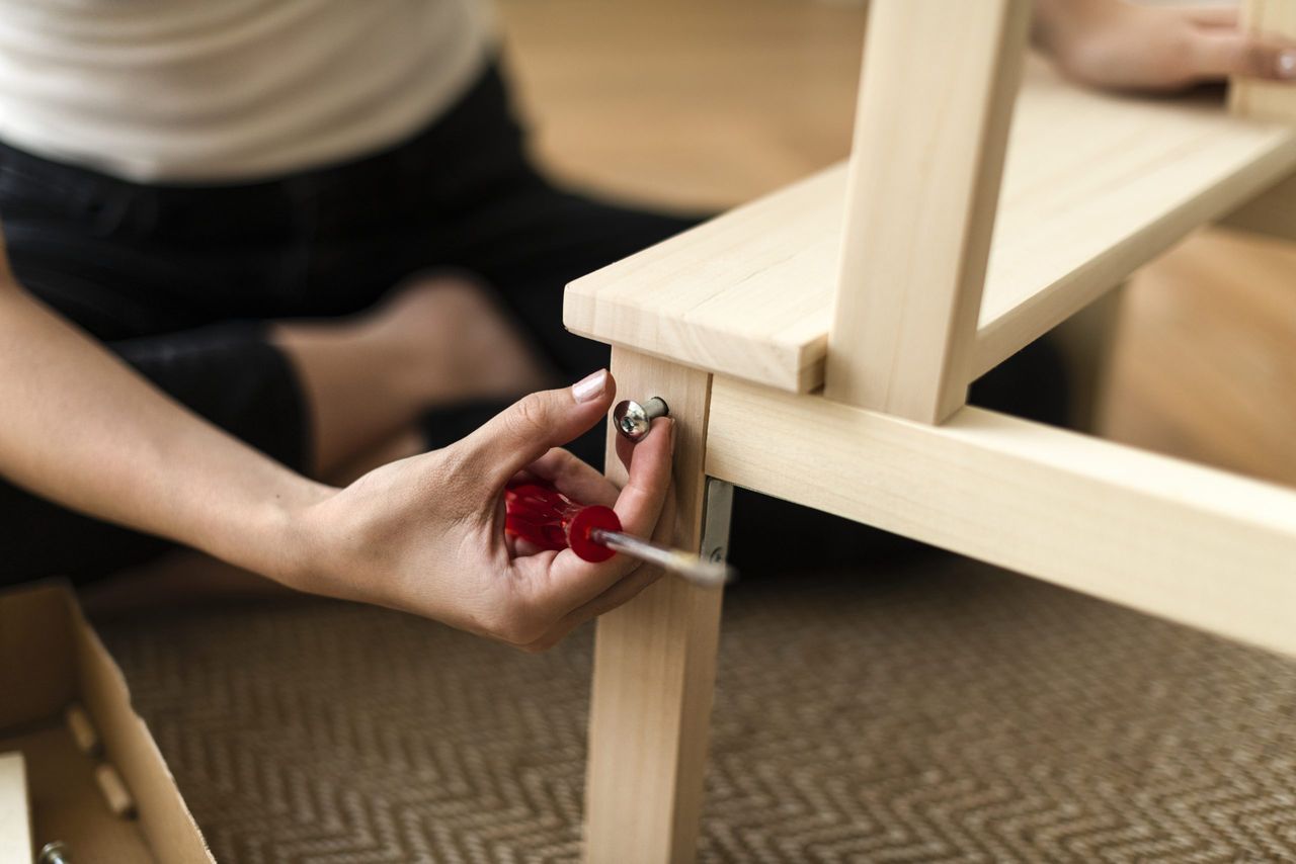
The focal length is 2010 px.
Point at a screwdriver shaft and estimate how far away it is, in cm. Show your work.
Location: (666, 558)
Endpoints: (590, 532), (731, 579)
Size in pixels = √((731 - 590)² + (579 - 532)²) = 149 px
Physical size ≈ 5.3 cm
Depth = focal length × physical size / size in pixels = 2010 × 5.3 / 149 = 71.5 cm
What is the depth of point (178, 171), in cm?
117.7
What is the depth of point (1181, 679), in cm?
109.5
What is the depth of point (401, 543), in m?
0.779
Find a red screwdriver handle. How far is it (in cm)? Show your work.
Location: (558, 521)
Endpoints: (504, 502), (615, 552)
Size in pixels = √((615 - 504)² + (552 - 502)²) = 122 px
Physical size ≈ 4.7 cm
Depth = focal length × physical size / size in pixels = 2010 × 4.7 / 122 = 77.4 cm
